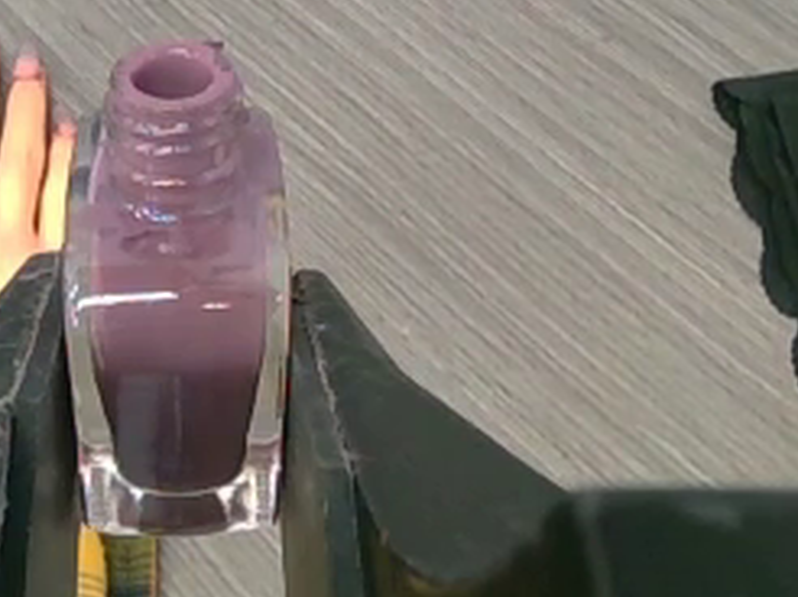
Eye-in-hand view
- Measure the purple nail polish bottle at pixel (176,238) for me, longest side. (Unit: m) Leave out the unit.
= 0.048
- The purple nail polish bottle at pixel (176,238) — how wide is it in reality, in m? Leave out the unit.
= 0.020
